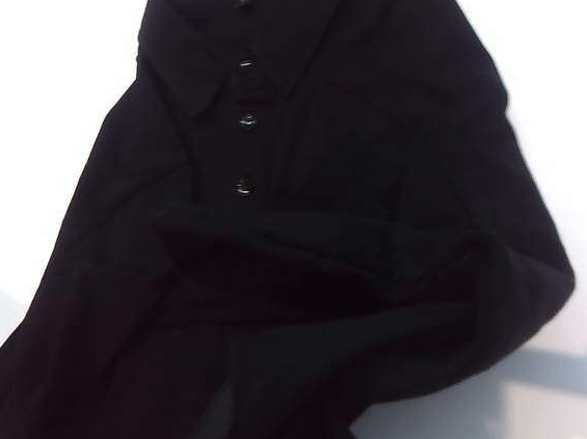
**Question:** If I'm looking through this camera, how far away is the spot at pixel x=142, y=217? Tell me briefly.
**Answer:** 31.7 cm.

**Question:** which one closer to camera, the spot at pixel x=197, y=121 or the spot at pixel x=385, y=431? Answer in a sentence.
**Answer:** The spot at pixel x=385, y=431 is the nearer one.

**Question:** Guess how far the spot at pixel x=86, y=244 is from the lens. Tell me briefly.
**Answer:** Roughly 33.0 cm from the viewpoint.

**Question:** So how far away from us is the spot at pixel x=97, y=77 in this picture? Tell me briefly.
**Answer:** 43.0 cm from the camera.

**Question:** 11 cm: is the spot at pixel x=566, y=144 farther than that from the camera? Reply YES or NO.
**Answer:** YES

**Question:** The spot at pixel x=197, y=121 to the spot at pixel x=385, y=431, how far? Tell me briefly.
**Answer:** Estimated: 22.3 cm.

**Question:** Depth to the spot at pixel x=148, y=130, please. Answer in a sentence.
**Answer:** I'd say 33.7 cm.

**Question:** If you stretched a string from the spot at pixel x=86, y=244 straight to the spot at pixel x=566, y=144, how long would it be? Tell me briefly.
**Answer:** Best guess: 29.6 cm.

